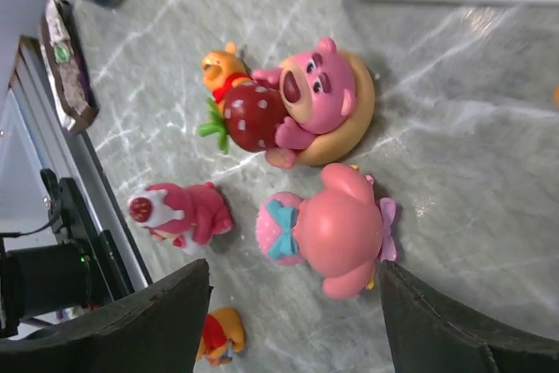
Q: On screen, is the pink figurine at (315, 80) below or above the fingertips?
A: In the picture, the pink figurine at (315, 80) is above the fingertips.
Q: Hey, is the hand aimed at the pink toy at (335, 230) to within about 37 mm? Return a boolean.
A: True
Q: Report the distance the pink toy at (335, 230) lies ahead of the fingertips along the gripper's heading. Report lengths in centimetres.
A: 1.3 cm more.
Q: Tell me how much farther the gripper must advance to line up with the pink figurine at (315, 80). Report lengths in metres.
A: 0.062 m from the fingertips.
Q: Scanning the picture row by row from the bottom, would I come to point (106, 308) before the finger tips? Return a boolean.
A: True.
